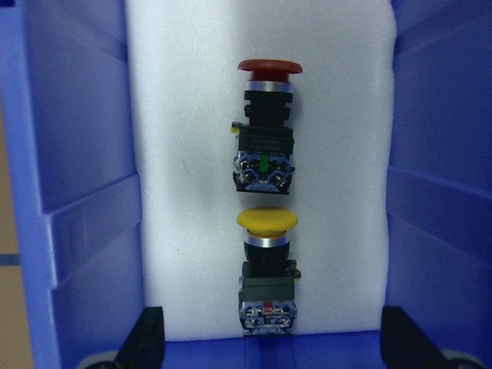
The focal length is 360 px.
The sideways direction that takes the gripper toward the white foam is left.
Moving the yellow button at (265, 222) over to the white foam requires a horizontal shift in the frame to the left.
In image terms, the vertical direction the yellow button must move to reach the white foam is up.
